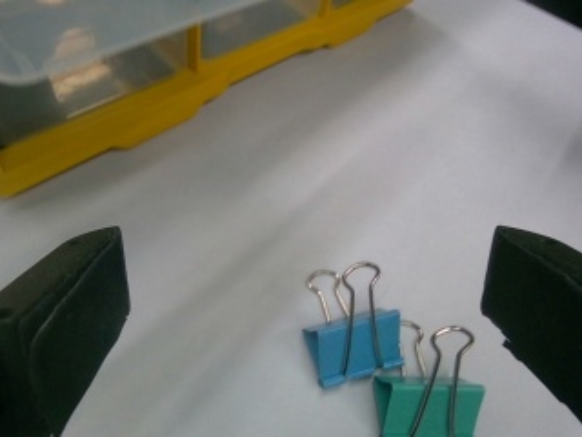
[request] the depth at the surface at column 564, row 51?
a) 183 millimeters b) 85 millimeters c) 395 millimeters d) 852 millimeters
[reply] c)
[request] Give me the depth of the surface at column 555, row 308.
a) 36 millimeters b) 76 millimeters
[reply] b)
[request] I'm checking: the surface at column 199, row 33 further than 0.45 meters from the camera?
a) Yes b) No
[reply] b)
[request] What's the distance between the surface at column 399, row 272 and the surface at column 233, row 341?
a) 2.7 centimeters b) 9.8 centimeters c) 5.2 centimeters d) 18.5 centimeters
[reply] b)
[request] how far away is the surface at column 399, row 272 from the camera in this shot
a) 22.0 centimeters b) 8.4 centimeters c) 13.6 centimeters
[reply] a)
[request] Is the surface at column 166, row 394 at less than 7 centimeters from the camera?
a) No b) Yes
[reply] a)
